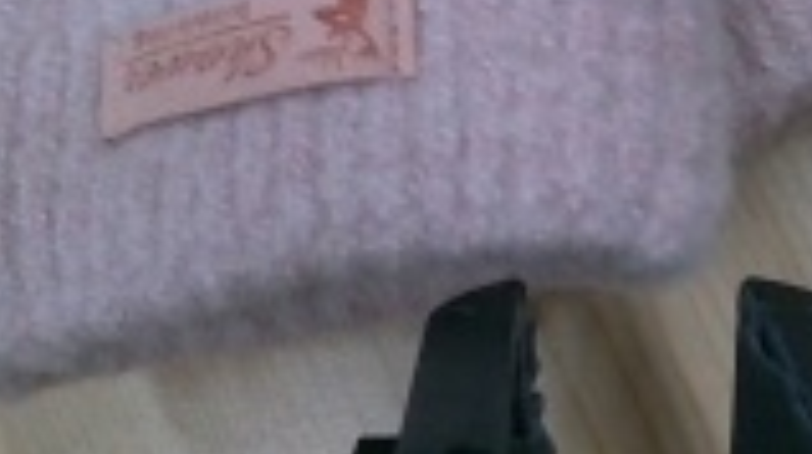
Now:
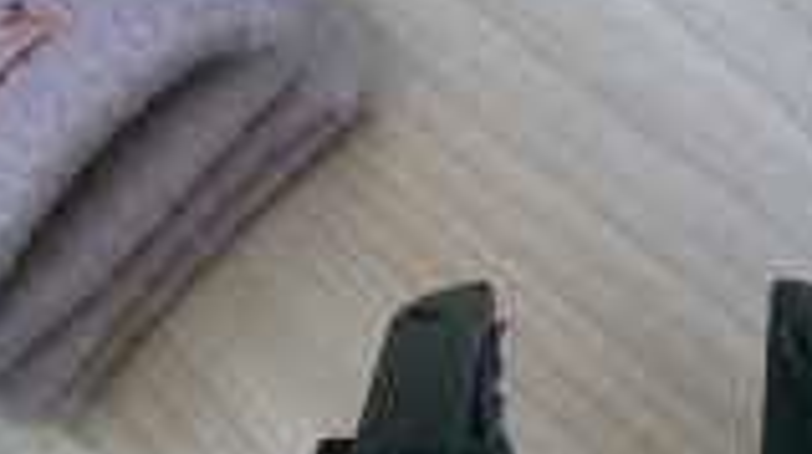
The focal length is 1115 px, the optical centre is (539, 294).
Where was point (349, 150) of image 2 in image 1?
out of view
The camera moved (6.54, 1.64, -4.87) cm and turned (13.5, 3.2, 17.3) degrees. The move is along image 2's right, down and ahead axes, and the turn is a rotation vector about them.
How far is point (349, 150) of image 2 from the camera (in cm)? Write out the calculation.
In image 1: out of view, so can't triangulate
Estimated depth ≈ 18.0 cm
